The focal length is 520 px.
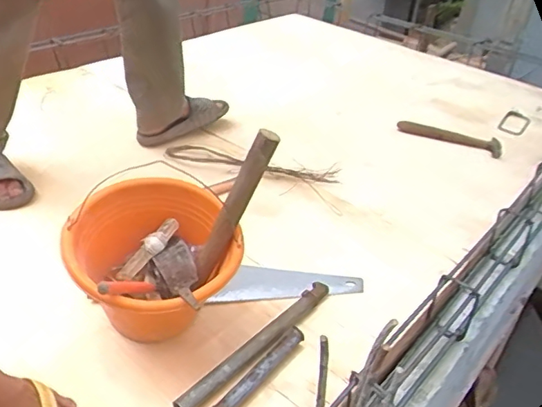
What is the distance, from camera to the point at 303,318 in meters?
0.89

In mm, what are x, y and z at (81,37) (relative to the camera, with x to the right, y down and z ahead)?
(-642, -563, 1772)

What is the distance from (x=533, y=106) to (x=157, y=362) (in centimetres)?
147.1

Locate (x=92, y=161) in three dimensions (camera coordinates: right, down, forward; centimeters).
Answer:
(-51.3, -12.1, 150.4)

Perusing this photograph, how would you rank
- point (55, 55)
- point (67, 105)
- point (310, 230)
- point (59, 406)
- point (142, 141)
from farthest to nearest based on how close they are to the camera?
point (55, 55)
point (67, 105)
point (142, 141)
point (310, 230)
point (59, 406)

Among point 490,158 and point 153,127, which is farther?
point 490,158

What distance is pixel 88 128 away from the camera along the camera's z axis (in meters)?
1.58

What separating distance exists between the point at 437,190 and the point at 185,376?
0.91 m

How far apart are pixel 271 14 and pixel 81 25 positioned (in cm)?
95.2

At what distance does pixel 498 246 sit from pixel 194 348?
70.7 cm

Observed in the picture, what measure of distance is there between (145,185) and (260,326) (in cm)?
30.7

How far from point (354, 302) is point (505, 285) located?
36.3 centimetres

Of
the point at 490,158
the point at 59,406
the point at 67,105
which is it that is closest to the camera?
the point at 59,406

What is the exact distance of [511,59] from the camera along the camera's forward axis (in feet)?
6.97

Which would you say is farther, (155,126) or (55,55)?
(55,55)

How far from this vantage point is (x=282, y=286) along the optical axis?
3.091 feet

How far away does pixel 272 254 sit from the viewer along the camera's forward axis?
1.19m

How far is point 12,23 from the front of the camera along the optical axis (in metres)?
0.98

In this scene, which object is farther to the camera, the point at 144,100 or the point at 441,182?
the point at 441,182

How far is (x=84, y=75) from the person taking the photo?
167.5 centimetres

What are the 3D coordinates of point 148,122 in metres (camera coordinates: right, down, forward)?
(-0.287, -0.189, 1.227)

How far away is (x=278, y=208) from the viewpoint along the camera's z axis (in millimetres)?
1207

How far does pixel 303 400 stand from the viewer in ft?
2.53
